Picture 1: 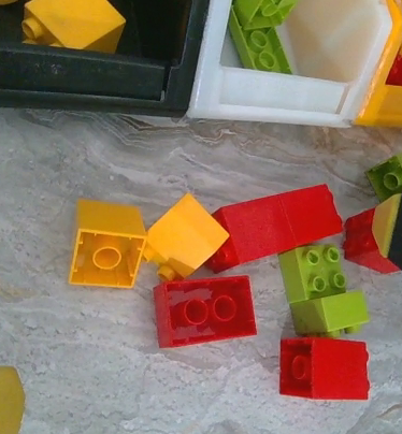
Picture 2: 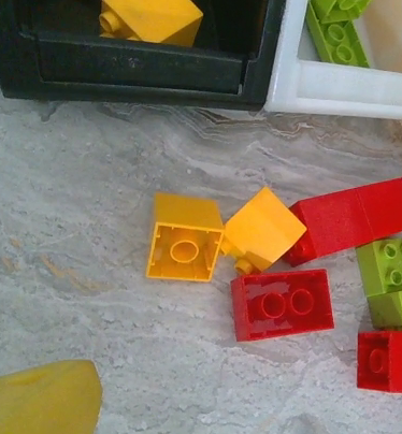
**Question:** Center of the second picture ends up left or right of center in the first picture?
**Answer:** left

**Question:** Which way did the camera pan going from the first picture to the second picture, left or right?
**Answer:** left

